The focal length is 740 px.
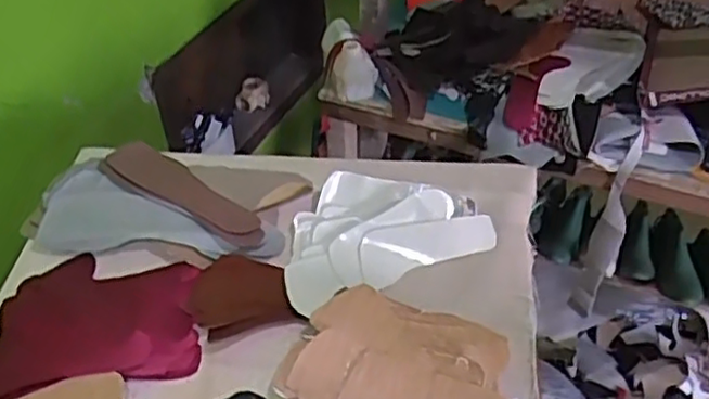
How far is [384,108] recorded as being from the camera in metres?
1.247

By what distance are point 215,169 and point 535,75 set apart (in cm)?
55.4

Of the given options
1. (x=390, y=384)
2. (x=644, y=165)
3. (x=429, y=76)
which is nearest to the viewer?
(x=390, y=384)

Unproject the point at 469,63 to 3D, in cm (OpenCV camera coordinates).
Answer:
(19.1, -22.5, 122.7)

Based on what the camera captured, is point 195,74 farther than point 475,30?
Yes

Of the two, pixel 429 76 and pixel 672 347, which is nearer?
pixel 429 76

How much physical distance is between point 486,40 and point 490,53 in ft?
0.084

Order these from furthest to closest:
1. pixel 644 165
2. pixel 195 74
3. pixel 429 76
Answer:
1. pixel 195 74
2. pixel 429 76
3. pixel 644 165

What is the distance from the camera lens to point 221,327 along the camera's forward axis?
79.3 cm

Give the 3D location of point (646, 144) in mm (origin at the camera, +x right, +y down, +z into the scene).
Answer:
(454, -85, 1152)

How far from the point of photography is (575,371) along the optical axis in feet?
5.297

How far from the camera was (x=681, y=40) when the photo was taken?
121.0cm

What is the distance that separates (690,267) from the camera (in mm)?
1472

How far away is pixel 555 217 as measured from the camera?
152.3cm

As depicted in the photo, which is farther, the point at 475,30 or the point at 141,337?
the point at 475,30

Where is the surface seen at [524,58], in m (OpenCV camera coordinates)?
(0.275, -0.230, 1.204)

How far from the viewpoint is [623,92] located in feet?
3.810

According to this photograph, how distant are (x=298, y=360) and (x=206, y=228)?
217 mm

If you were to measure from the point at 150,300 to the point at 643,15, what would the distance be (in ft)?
3.170

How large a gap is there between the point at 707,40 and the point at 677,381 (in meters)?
0.763

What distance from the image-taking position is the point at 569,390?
1475mm

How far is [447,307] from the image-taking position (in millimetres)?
785

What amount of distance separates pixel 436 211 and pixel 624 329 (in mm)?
1009
